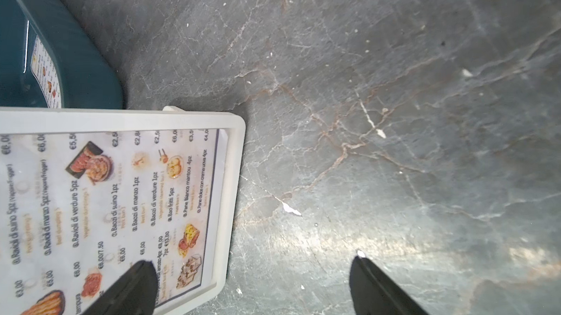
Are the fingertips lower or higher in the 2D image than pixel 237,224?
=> lower
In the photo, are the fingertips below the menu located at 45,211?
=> yes
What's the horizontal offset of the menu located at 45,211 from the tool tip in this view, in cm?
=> left 11.1
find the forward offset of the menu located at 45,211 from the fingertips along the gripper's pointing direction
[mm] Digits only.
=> 32
